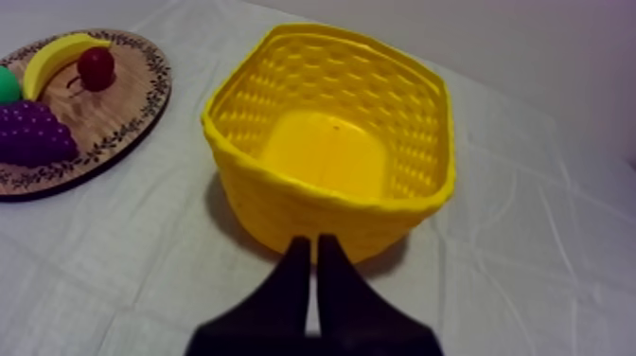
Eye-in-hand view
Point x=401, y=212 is 10.2 cm above the table.
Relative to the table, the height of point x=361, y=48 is 9.5 cm.
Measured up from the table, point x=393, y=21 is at 4.4 cm.
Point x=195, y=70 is 0.0 cm above the table.
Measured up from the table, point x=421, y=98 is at 7.5 cm.
